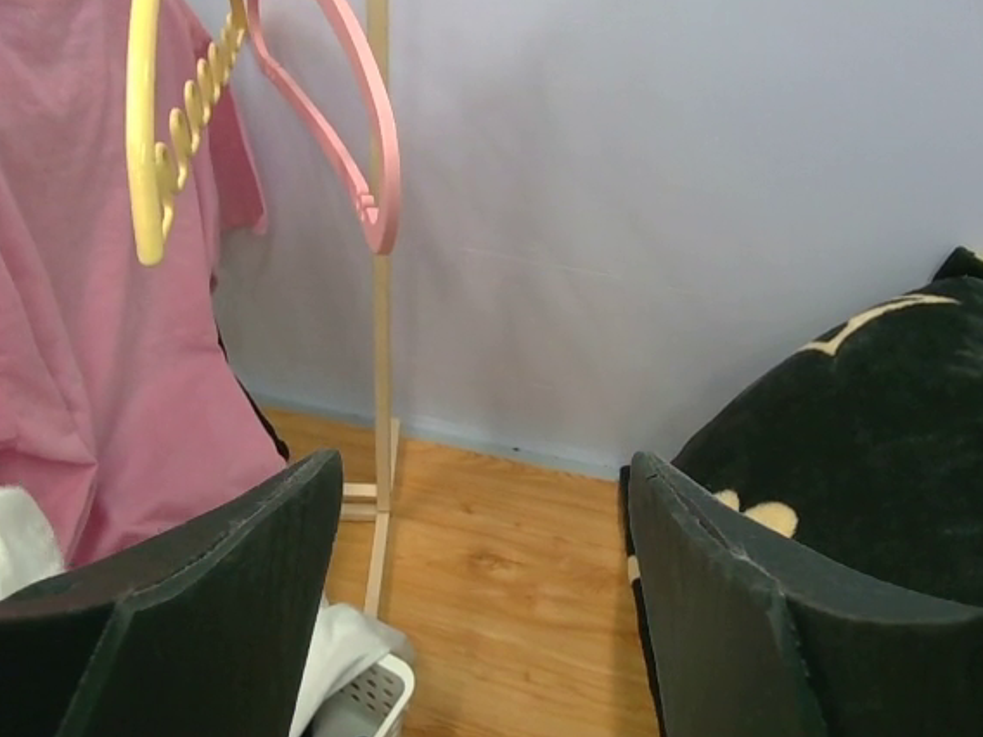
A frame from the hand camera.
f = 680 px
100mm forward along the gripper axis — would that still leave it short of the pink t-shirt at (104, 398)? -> Yes.
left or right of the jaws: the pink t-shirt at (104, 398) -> Left.
